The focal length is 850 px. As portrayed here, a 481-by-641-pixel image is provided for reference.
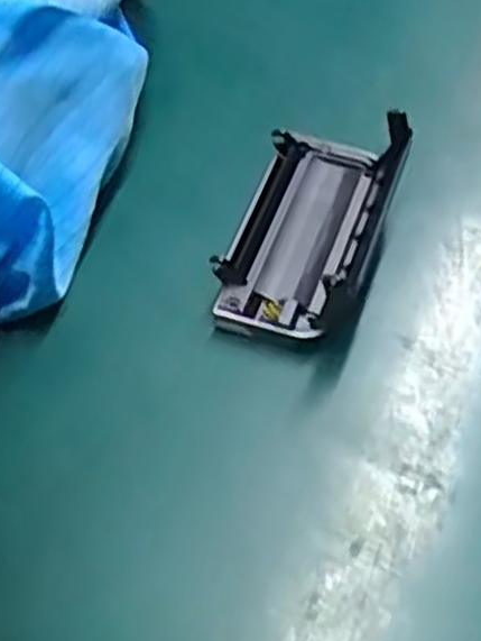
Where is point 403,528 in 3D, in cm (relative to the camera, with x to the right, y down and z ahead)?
(4.2, 5.4, 21.8)

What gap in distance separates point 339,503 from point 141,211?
0.124 meters

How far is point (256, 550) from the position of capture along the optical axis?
8.57 inches

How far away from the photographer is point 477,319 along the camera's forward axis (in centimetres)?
25.3

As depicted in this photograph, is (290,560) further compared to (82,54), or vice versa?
(82,54)

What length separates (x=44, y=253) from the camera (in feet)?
0.797

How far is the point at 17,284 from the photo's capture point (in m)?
0.247

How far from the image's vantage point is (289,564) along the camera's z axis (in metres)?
0.215

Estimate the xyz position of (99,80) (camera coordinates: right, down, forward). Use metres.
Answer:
(-0.044, -0.075, 0.269)

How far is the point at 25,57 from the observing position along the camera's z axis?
0.246m

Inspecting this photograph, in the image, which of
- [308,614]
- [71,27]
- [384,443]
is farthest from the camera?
[71,27]

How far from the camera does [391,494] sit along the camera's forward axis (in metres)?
0.223

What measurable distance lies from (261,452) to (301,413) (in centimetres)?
1.7

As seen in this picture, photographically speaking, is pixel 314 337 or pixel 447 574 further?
pixel 314 337

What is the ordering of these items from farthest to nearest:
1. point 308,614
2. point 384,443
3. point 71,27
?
point 71,27, point 384,443, point 308,614

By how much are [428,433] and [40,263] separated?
0.119 meters

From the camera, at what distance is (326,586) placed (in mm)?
211

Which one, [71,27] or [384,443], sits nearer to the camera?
[384,443]

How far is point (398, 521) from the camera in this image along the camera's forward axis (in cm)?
21.9

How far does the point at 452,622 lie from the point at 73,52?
0.630 feet

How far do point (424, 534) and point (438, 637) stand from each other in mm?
26

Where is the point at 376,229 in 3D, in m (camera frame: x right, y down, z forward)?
(0.042, -0.028, 0.261)
